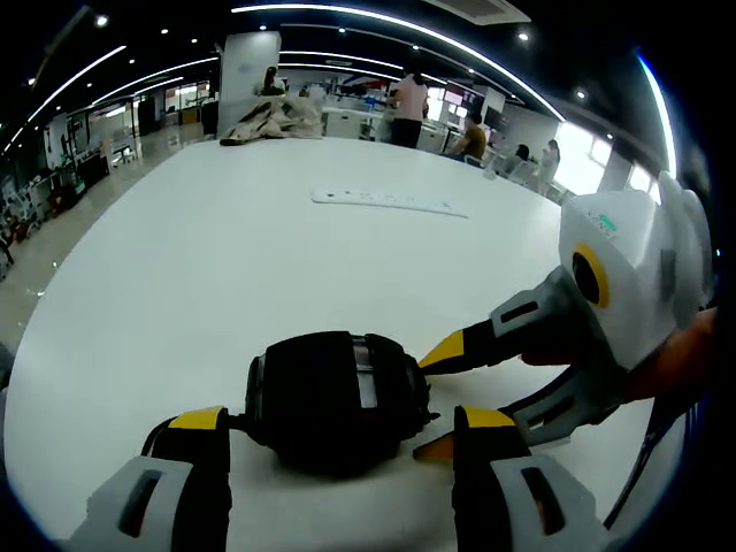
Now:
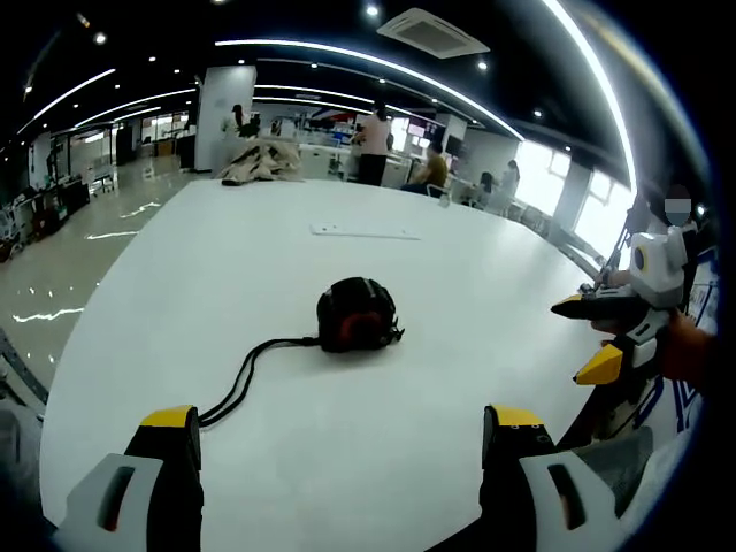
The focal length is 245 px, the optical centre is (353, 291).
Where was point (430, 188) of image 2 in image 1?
[468, 158]
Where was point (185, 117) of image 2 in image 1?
[209, 85]
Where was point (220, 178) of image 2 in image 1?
[221, 138]
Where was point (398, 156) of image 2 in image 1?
[434, 125]
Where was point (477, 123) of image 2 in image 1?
[516, 98]
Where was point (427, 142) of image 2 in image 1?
[464, 111]
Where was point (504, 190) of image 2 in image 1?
[543, 170]
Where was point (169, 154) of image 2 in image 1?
[195, 122]
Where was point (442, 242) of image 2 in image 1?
[492, 222]
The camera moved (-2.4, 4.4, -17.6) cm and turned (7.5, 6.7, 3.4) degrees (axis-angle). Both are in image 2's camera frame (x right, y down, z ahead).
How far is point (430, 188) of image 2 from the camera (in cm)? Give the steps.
Match in image 1: (468, 158)
Lens distortion: too large to triangulate
Depth by eye ≈ 288.3 cm
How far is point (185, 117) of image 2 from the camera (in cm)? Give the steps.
Match in image 1: (209, 85)
Lens distortion: too large to triangulate
Depth by eye ≈ 350.4 cm
